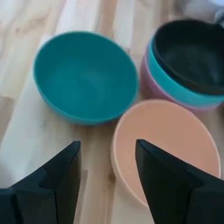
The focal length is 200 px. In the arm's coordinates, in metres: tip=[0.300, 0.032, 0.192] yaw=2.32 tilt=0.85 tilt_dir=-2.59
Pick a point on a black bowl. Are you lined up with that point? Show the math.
Black bowl: at (201, 53)
Spot straight below the gripper: (66, 192)
Gap right in the picture ≈ 0.220 m
Gap up in the picture ≈ 0.227 m
Picture right, in the arm's axes = (cos(yaw), sin(yaw)) = (cos(2.32), sin(2.32)) = (-0.681, 0.732)
Picture up, in the arm's axes = (-sin(yaw), cos(yaw)) = (-0.732, -0.681)
Move = gap right * picture right + gap up * picture up = 0.220 * (-0.681, 0.732) + 0.227 * (-0.732, -0.681) = (-0.316, 0.006) m
Goal = tip + move = (0.300, 0.032) + (-0.316, 0.006) = (-0.016, 0.038) m
Distance to move = sqrt((-0.316)^2 + 0.006^2) = 0.316 m
Lined up (within 0.02 m)? 0.316 >= 0.02, so no
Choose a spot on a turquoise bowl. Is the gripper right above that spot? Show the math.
Turquoise bowl: at (162, 78)
Spot straight below the gripper: (66, 192)
Gap right in the picture ≈ 0.125 m
Gap up in the picture ≈ 0.150 m
Picture right, in the arm's axes = (cos(yaw), sin(yaw)) = (cos(2.32), sin(2.32)) = (-0.681, 0.732)
Picture up, in the arm's axes = (-sin(yaw), cos(yaw)) = (-0.732, -0.681)
Move = gap right * picture right + gap up * picture up = 0.125 * (-0.681, 0.732) + 0.150 * (-0.732, -0.681) = (-0.195, -0.011) m
Goal = tip + move = (0.300, 0.032) + (-0.195, -0.011) = (0.105, 0.021) m
Distance to move = sqrt((-0.195)^2 + (-0.011)^2) = 0.195 m
Lined up (within 0.02 m)? 0.195 >= 0.02, so no
